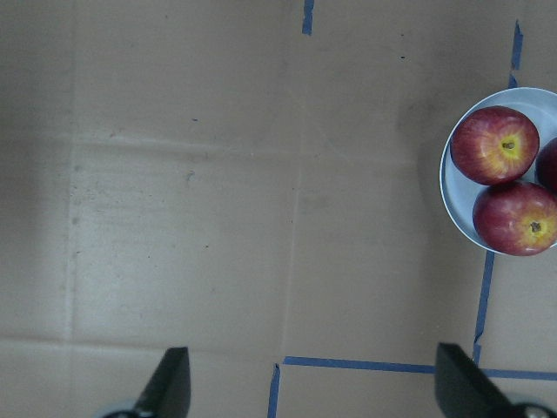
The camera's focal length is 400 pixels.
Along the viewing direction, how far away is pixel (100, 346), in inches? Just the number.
18.4

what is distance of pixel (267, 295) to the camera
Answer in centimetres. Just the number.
46.8

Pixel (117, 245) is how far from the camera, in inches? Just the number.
18.0

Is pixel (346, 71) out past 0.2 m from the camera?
Yes

